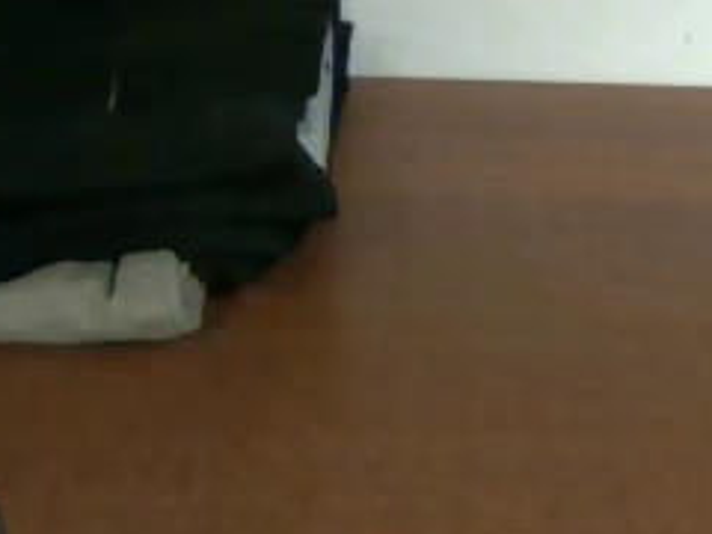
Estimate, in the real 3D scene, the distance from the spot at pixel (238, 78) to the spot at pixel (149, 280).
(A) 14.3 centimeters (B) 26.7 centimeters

A

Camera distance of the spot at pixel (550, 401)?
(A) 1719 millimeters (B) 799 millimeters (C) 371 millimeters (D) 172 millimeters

C

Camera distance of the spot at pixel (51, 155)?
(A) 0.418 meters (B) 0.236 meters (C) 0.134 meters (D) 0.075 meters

A

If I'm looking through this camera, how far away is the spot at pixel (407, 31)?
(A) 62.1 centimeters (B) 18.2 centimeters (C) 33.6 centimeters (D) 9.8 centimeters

A

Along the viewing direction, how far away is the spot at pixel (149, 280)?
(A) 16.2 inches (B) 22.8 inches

A

